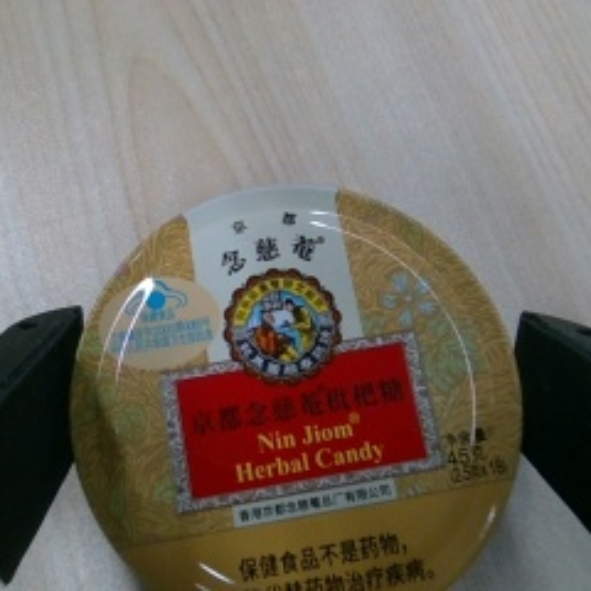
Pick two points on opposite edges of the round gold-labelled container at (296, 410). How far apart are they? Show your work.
Actual size ≈ 6.7 cm
Edge pixels: (72, 389), (518, 389)
Size in the image = 518 − 72 = 446 px
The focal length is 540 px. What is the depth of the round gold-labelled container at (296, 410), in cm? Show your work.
Depth = focal length × actual size / size in the image = 540 × 6.7 / 446 = 8.1 cm
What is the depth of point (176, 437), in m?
0.083
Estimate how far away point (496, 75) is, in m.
0.118
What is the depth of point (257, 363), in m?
0.085
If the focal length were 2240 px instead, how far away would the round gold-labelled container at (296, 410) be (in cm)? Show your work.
Depth = focal length × actual size / size in the image = 2240 × 6.7 / 446 = 33.7 cm
